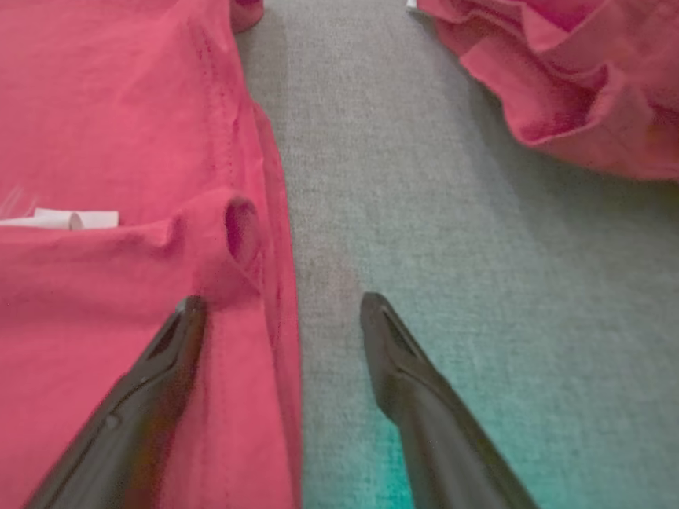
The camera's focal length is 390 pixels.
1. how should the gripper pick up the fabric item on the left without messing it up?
pinch the edge gently, keep it flat
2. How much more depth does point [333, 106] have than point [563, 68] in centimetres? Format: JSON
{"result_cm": 4.0}
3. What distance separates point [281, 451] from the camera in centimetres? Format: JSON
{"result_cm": 8.1}
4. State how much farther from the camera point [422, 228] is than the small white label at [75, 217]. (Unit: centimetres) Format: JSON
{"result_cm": 2.4}
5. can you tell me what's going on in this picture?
a gripper with two dark fingers is over the edge of a flat red piece of fabric on a grey surface, with more crumpled red fabric at the top right.
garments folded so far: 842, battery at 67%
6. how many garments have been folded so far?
842 garments
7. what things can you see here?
a flat piece of red fabric, a crumpled piece of red fabric, some white tags, a grey surface and two dark gripper fingers.
